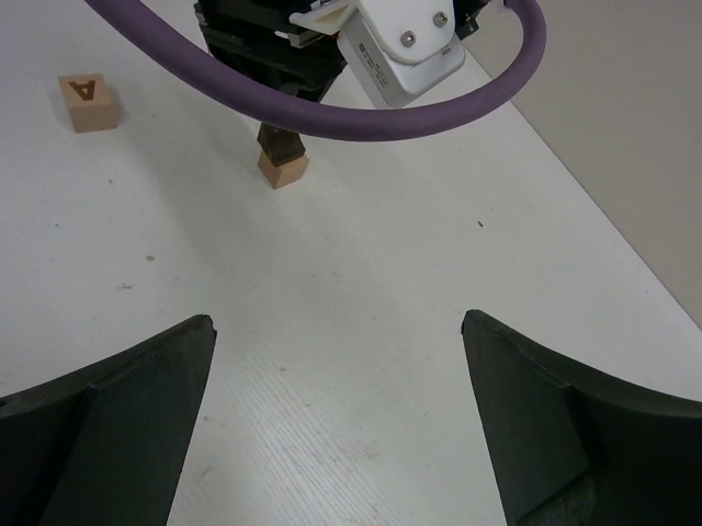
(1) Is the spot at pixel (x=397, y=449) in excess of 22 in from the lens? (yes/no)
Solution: no
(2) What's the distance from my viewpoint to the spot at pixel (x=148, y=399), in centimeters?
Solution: Its depth is about 10 cm.
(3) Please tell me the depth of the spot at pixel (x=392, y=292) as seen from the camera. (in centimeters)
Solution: Estimated at 39 cm.
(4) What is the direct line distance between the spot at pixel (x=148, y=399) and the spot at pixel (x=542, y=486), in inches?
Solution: 4 in
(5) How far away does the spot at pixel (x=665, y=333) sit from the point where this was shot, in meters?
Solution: Maybe 0.51 m.
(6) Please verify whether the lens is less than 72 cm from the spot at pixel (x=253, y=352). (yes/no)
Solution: yes
